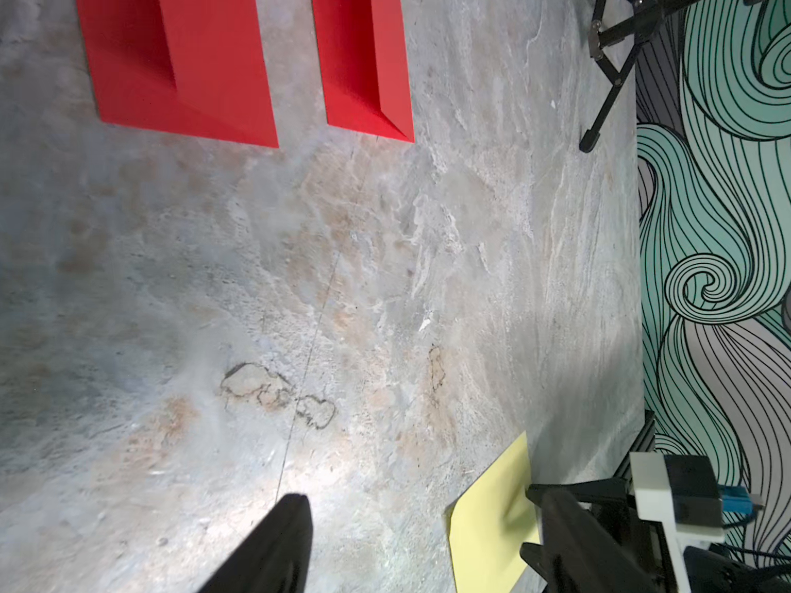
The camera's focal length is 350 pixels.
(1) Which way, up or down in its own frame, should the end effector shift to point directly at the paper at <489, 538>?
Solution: down
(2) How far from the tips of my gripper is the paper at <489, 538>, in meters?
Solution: 0.233 meters
